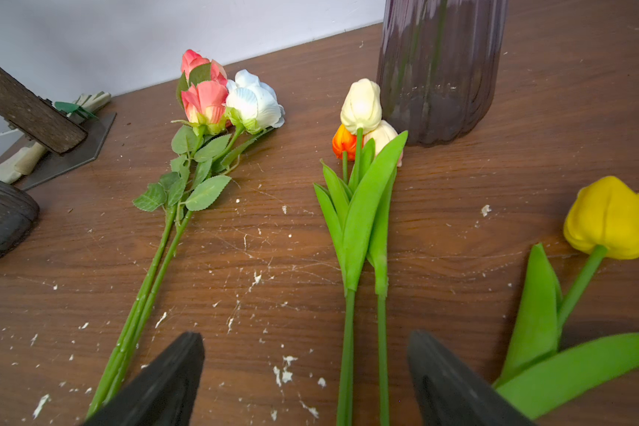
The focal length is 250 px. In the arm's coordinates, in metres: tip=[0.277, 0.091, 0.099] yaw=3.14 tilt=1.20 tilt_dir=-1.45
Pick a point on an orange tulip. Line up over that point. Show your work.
Orange tulip: pixel (343, 140)
Going straight down, the gripper lands at: (339, 382)
Error right in the picture ≈ 0.029 m
Error up in the picture ≈ 0.184 m
Picture right, in the arm's axes = (cos(yaw), sin(yaw)) = (cos(3.14), sin(3.14)) = (-1.000, 0.002)
Picture up, in the arm's axes = (-sin(yaw), cos(yaw)) = (-0.002, -1.000)
Move = error right × picture right + error up × picture up = 0.029 × (-1.000, 0.002) + 0.184 × (-0.002, -1.000) = (-0.029, -0.184) m
Target = tip + move = (0.277, 0.091) + (-0.029, -0.184) = (0.248, -0.093) m
Length of the move = √((-0.029)² + (-0.184)²) = 0.186 m
Already lined up (within 0.02 m)? 0.186 ≥ 0.02, so no
